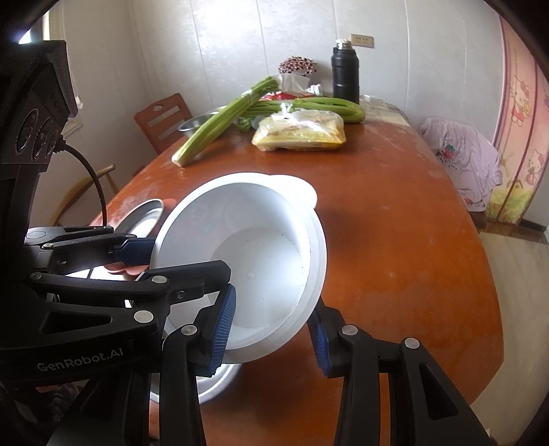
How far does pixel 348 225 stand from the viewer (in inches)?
11.38

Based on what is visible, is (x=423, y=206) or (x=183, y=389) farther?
(x=423, y=206)

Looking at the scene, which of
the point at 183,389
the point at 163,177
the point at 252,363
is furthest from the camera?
the point at 163,177

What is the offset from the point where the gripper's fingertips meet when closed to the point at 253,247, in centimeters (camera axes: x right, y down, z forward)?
(-1.4, -2.7, 2.2)

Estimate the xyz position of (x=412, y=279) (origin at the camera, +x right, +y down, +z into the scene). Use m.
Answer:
(0.175, 0.056, 0.215)

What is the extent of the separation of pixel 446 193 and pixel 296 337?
39.3cm

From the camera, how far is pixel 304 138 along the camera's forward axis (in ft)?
1.39

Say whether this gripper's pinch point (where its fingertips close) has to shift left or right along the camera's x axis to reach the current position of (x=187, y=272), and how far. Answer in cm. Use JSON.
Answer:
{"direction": "left", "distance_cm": 4.4}

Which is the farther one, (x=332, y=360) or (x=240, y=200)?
(x=240, y=200)

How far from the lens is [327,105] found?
21.13 inches

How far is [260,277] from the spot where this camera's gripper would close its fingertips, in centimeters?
1.7

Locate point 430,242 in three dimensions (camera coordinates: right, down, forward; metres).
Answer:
(0.234, 0.011, 0.246)

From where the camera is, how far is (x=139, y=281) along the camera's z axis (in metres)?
0.08

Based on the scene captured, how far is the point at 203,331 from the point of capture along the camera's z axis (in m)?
0.08

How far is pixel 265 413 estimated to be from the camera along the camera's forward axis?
144 millimetres

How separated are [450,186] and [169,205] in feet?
1.82

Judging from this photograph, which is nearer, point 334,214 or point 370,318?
point 370,318

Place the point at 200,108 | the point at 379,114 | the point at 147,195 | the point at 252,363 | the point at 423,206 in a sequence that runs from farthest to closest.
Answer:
the point at 200,108
the point at 379,114
the point at 147,195
the point at 423,206
the point at 252,363

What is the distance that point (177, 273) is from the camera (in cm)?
9.7

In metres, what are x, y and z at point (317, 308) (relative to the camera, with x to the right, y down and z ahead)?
(0.022, 0.034, 0.093)

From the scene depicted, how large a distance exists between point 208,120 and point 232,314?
1.749ft

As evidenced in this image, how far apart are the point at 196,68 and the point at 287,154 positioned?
1097mm

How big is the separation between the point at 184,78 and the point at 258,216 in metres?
1.43

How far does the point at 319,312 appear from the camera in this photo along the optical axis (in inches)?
3.55

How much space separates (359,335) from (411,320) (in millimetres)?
170

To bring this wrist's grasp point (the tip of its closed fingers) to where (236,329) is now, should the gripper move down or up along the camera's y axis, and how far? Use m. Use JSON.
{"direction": "down", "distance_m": 0.026}

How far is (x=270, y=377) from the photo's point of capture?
170mm
